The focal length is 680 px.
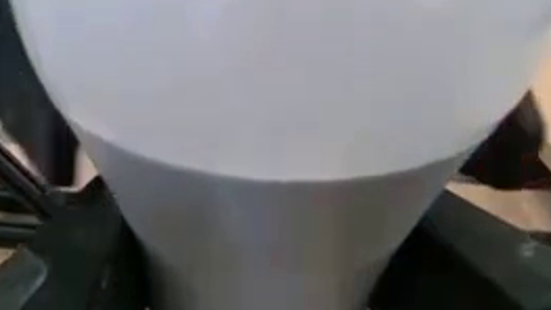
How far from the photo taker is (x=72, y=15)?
0.059 metres

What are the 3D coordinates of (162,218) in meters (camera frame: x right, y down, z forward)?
(-0.012, 0.007, 0.071)

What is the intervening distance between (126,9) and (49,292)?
0.093ft

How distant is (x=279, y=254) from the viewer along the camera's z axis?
2.83 inches

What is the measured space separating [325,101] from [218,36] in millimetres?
11

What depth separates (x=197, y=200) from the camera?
0.213ft

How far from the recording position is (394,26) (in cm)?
5.8

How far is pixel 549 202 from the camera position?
80.5 centimetres

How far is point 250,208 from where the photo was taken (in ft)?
0.213

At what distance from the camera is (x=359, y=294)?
0.286 feet

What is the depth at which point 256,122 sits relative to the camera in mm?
59

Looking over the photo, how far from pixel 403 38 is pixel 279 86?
0.011 meters

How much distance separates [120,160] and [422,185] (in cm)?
2.9

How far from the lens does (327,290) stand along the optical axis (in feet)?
0.266

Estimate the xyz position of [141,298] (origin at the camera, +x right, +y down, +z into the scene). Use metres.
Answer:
(-0.018, 0.019, 0.092)

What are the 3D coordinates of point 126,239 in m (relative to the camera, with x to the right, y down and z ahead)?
(-0.018, 0.010, 0.081)
